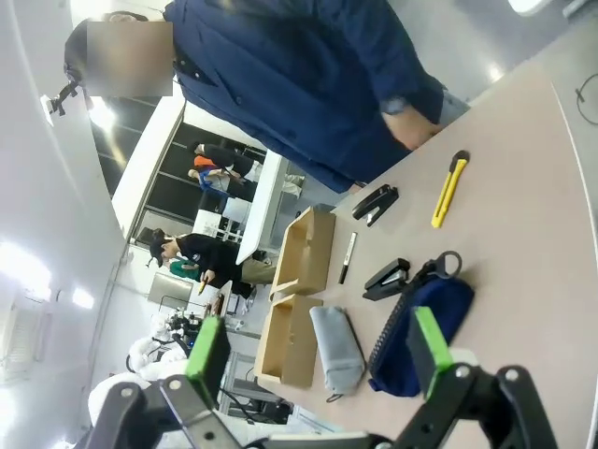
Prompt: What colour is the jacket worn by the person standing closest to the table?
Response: The jacket is dark blue.

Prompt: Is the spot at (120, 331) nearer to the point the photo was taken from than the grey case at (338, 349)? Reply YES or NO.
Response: NO

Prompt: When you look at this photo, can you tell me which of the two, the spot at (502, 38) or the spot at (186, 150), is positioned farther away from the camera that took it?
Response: spot at (186, 150)

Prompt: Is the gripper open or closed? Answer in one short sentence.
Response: The gripper is open.

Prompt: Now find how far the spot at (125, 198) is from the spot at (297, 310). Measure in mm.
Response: 5469

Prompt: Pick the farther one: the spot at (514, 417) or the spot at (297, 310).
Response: spot at (297, 310)

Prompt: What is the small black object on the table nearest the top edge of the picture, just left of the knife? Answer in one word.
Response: Stapler

